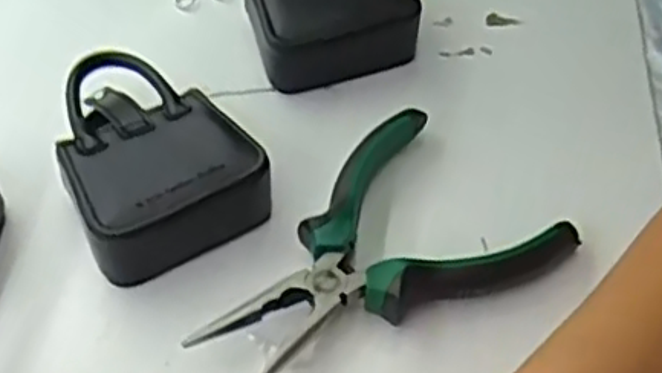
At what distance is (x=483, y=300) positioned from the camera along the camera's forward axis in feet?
1.17

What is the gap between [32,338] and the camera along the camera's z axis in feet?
1.11

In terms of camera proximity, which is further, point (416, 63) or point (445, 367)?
point (416, 63)

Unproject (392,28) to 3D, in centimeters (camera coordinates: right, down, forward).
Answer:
(2.9, -7.5, 43.3)

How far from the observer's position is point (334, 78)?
43.7cm

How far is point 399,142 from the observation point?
1.326 ft

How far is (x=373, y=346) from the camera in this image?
34.5cm

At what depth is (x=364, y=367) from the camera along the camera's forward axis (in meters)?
0.34

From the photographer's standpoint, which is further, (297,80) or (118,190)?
(297,80)

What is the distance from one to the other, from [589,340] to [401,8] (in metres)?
0.23

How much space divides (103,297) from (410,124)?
0.506ft

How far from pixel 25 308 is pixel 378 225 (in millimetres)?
159

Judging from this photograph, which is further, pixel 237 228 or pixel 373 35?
pixel 373 35

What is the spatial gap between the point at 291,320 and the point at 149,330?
0.182ft

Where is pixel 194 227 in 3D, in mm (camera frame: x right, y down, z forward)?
(-54, 16, 356)

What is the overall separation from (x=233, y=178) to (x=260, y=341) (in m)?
0.07

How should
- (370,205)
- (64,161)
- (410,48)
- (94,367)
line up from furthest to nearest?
(410,48) > (370,205) > (64,161) > (94,367)

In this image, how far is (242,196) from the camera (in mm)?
363

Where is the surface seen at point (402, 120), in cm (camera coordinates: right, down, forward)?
(3.2, -2.9, 40.2)

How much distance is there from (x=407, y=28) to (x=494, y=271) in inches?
5.57

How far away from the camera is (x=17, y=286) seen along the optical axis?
35.6 centimetres

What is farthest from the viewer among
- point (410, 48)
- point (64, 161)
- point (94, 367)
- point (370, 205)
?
point (410, 48)

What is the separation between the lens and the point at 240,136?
1.221 feet
